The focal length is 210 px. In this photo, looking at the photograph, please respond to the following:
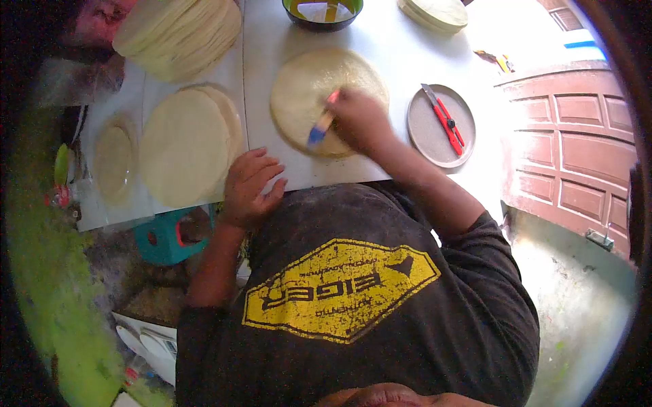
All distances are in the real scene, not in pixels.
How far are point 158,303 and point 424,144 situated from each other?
0.720 metres

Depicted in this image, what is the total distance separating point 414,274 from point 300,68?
424mm

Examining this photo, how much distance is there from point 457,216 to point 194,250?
448mm

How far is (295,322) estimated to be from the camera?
0.190m

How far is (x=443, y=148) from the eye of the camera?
394mm

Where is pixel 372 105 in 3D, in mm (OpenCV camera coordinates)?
(70, -166, 283)

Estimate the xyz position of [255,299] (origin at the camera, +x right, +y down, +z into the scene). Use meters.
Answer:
(-0.082, 0.098, 0.217)

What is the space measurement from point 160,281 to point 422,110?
0.688 meters

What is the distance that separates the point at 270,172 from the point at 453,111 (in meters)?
0.418

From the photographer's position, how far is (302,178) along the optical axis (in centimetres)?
40.3

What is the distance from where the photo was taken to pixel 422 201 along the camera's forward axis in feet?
0.980

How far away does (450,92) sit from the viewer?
14.20 inches

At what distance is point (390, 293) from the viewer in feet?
0.651

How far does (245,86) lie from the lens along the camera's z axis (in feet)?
1.133

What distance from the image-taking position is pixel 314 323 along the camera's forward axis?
193 mm

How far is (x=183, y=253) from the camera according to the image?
12.89 inches

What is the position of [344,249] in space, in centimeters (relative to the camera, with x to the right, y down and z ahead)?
(2.2, 4.3, 25.3)
